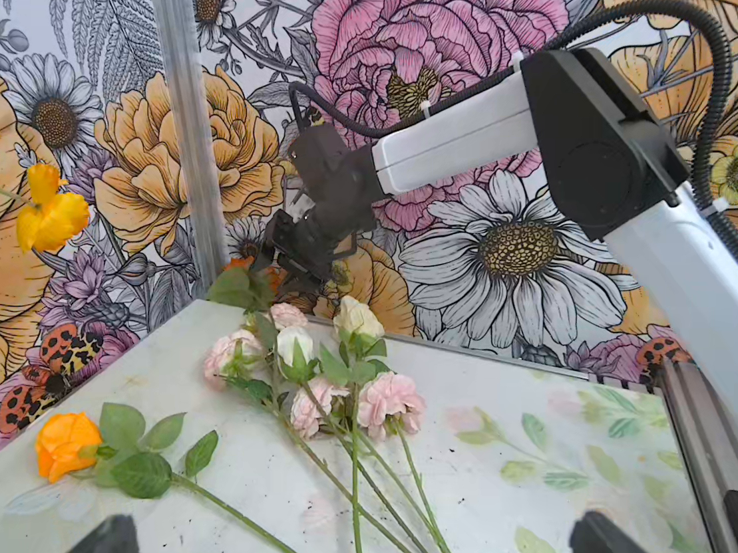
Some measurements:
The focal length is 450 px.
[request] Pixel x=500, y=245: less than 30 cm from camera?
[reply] No.
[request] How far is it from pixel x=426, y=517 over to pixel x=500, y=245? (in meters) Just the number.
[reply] 0.368
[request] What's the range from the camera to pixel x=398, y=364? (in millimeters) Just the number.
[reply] 618
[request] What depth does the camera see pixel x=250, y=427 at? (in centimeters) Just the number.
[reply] 51.5
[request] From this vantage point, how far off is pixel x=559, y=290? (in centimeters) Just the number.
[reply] 63.8
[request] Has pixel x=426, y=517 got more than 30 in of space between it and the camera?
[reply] No.
